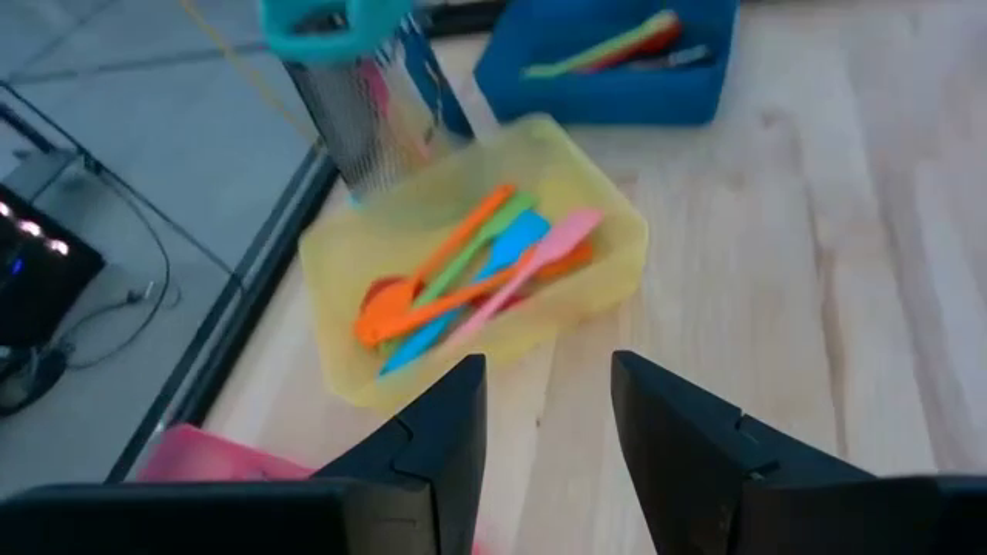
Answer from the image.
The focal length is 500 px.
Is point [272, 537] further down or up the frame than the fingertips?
Down.
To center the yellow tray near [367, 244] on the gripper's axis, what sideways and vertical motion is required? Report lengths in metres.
Left 0.135 m / down 0.072 m.
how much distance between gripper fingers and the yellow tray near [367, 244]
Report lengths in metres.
Around 0.393 m.
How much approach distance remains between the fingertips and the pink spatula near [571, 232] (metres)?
Around 0.321 m.
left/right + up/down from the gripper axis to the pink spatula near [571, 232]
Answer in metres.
Right 0.051 m / down 0.050 m.
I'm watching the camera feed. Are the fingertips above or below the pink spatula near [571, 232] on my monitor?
Below.
